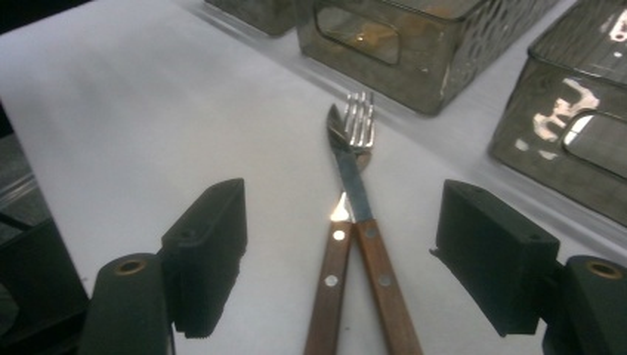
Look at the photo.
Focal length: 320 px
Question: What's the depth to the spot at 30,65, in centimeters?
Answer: 35.1 centimeters

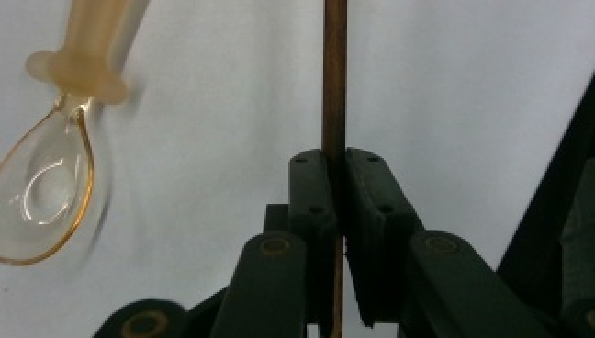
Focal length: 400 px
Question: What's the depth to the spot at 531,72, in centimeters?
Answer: 13.3 centimeters

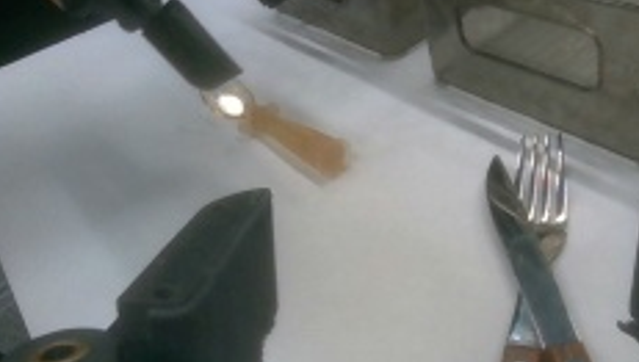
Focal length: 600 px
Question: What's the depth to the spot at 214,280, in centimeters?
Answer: 7.5 centimeters

